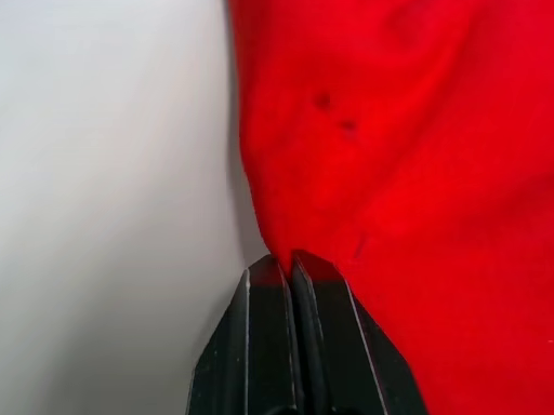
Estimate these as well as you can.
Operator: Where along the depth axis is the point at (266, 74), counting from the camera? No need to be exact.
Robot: 0.11 m.
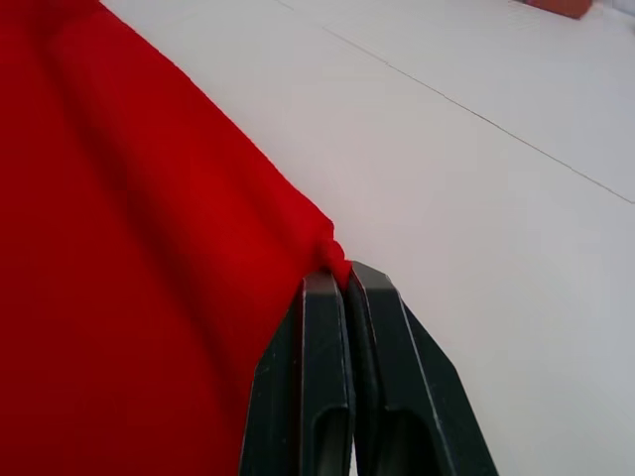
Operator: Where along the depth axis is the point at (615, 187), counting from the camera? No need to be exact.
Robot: 0.22 m.
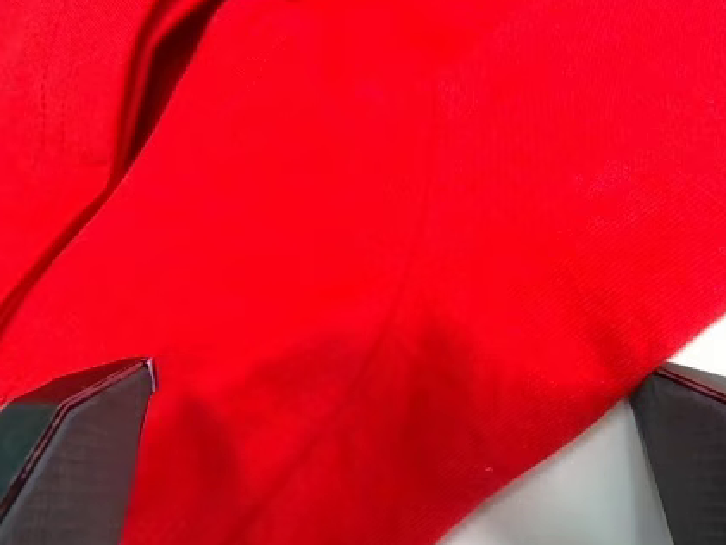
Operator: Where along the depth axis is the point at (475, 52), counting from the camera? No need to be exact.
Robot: 0.11 m.
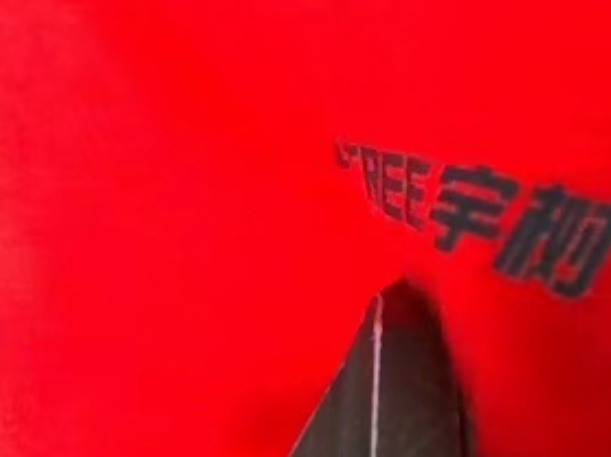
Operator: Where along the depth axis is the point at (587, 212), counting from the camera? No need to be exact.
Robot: 0.06 m.
